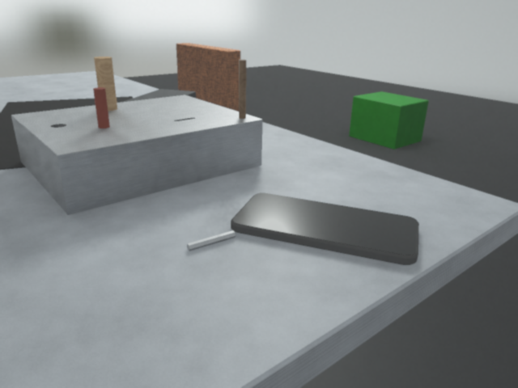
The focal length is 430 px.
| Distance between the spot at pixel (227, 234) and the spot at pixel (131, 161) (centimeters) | 12 |
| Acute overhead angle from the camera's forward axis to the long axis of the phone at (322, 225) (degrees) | 71 |
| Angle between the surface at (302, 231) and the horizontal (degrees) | 1 |
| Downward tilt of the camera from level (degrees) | 24 |
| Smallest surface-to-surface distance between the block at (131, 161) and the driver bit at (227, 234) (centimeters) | 11 |
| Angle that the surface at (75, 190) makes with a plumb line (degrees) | 0 |
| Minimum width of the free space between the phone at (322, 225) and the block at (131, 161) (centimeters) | 7 |
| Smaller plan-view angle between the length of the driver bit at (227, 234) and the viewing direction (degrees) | 56 |
